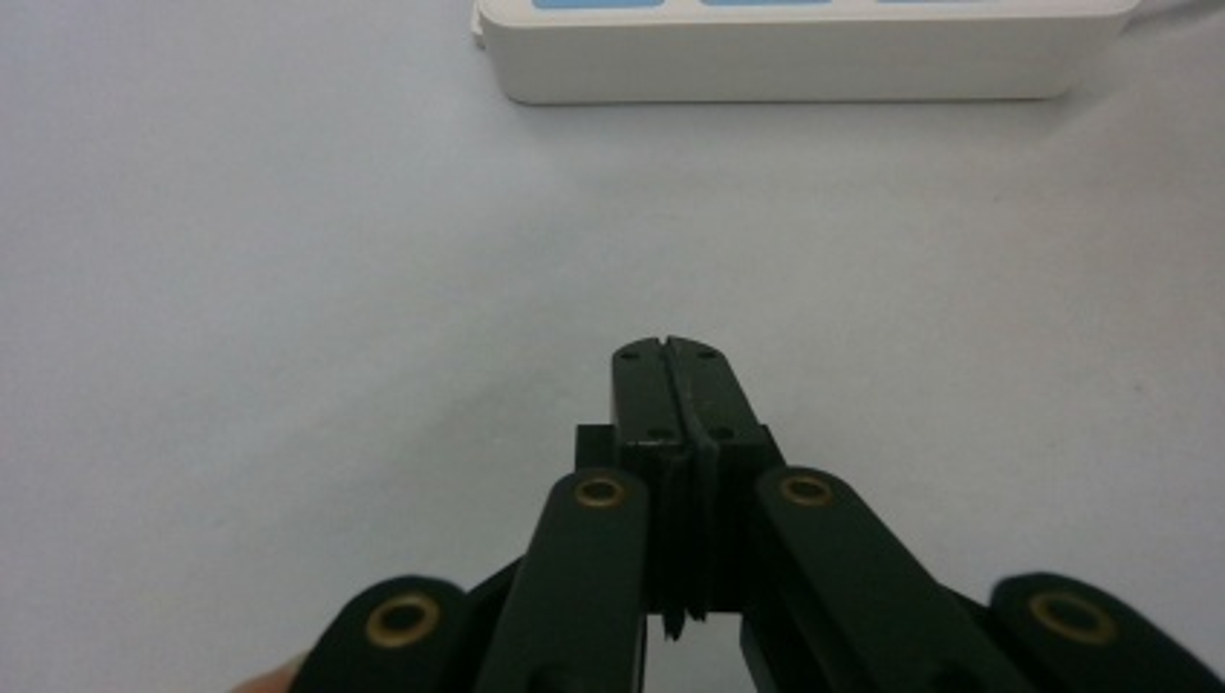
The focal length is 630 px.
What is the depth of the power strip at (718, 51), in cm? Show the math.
Real size ~ 16.1 cm
Edge pixels: (489, 51), (1105, 51)
Size in pixels = 1105 - 489 = 616 px
Distance from the camera = focal length * real size / size in pixels = 630 * 16.1 / 616 = 16.5 cm
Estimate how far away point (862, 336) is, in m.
0.153
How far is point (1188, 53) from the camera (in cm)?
18.6
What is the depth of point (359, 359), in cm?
15.6
